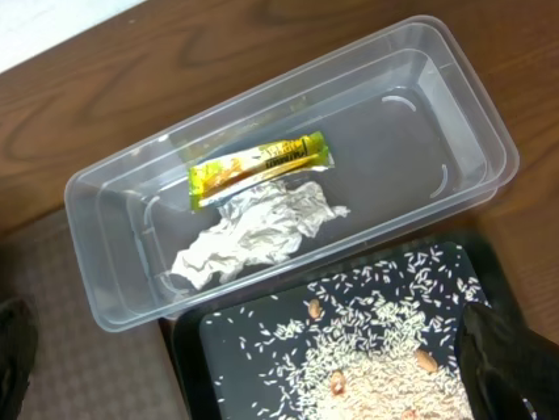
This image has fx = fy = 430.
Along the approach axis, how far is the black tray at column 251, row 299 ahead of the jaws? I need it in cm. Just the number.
24.3
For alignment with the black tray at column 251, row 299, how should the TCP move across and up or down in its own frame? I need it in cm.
0.8 right / 19.3 down
